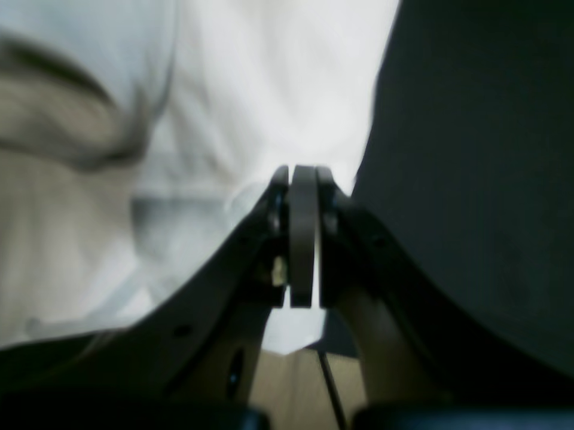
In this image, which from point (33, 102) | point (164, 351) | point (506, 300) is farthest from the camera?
point (506, 300)

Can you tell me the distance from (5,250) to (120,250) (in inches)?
2.22

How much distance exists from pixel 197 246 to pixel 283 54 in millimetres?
115

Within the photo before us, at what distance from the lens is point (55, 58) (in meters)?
0.16

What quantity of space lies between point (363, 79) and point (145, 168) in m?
0.13

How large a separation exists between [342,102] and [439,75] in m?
0.06

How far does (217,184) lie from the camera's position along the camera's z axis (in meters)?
0.18

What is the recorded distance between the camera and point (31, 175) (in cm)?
17.4

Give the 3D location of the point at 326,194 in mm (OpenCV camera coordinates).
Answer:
(12, -6, 96)

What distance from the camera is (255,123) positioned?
0.18 meters

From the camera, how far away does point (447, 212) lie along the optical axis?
208mm

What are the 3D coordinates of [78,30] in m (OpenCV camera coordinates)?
(-0.096, -0.086, 0.158)

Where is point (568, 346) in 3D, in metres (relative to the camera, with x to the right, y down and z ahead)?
(0.229, 0.107, 0.249)

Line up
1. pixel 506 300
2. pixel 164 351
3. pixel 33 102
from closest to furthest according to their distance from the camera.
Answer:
1. pixel 164 351
2. pixel 33 102
3. pixel 506 300

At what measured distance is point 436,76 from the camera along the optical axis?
18.8cm

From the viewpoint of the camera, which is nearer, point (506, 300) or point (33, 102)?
point (33, 102)

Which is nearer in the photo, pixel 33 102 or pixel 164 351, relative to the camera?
pixel 164 351

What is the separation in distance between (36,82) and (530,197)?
292mm

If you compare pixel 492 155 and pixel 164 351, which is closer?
pixel 164 351

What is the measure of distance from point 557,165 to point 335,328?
0.614ft

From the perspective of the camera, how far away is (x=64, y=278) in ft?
0.61

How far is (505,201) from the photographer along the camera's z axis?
211 millimetres

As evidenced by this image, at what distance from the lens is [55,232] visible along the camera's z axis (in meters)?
0.18
